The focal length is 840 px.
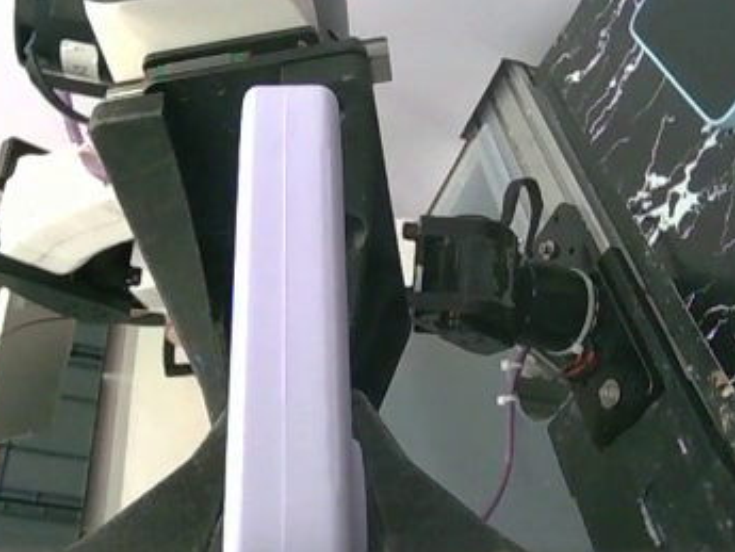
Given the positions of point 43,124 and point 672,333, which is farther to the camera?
point 43,124

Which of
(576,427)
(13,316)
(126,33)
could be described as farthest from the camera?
(13,316)

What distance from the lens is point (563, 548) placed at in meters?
0.592

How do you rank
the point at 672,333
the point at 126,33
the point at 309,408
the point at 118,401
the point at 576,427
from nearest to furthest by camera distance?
the point at 309,408 → the point at 126,33 → the point at 672,333 → the point at 576,427 → the point at 118,401

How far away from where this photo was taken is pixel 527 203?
74.2 cm

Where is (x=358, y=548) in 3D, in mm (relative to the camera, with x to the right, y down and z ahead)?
(-1, 27, 81)

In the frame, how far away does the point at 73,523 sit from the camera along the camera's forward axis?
2379 mm

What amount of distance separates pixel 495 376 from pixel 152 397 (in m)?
2.350

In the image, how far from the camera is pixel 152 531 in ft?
0.265

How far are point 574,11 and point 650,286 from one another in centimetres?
31.0

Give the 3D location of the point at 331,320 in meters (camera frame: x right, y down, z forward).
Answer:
(-0.004, 0.005, 0.088)

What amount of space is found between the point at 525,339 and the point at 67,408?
2.341m

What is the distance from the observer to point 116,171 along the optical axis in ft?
0.712

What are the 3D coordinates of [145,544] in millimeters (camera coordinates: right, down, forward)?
(-21, 26, 77)

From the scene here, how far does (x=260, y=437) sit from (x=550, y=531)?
57.8 cm

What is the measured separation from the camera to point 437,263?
1.828ft

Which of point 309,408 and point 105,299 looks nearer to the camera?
point 309,408

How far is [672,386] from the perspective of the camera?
53.4 cm

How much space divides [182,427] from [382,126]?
7.218ft

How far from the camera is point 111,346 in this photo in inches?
114.88

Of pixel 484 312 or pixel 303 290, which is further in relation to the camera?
pixel 484 312

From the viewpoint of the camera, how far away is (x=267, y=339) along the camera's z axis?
0.085 meters

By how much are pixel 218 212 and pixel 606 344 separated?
0.424 metres
